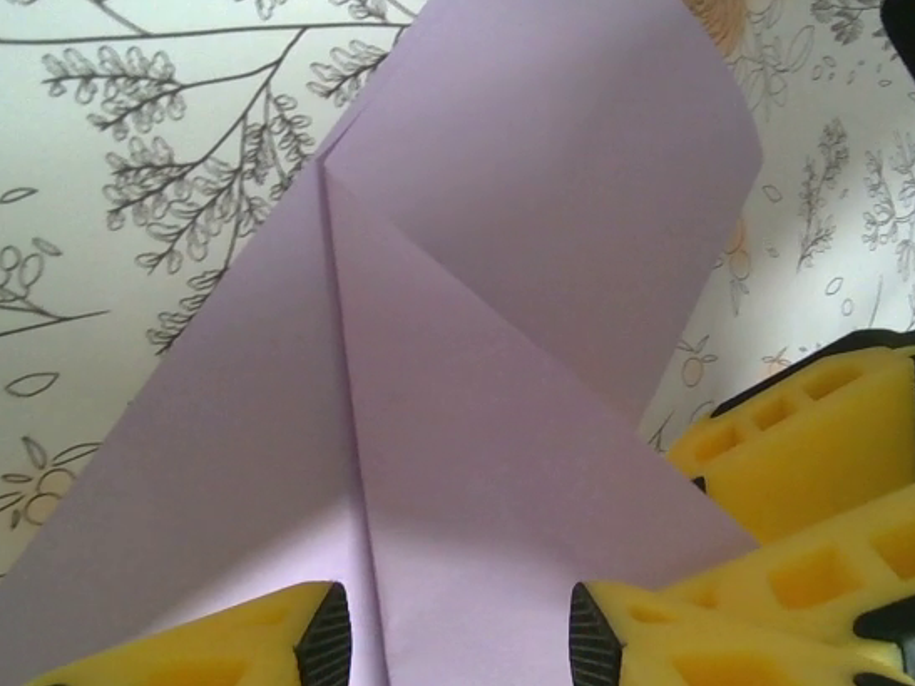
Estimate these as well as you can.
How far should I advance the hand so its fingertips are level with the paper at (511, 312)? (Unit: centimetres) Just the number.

6.4

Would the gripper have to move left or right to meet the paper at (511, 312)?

right

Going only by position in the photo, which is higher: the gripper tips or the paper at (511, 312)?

the paper at (511, 312)

